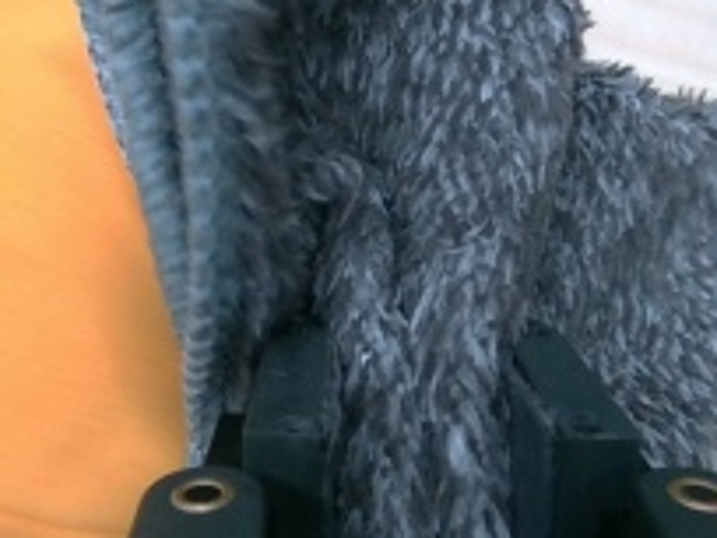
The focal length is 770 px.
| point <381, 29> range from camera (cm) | 10.2 |
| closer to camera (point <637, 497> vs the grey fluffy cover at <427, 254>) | point <637, 497> |
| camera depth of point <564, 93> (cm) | 10.4 |
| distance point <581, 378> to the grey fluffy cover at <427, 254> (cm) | 2.4 |
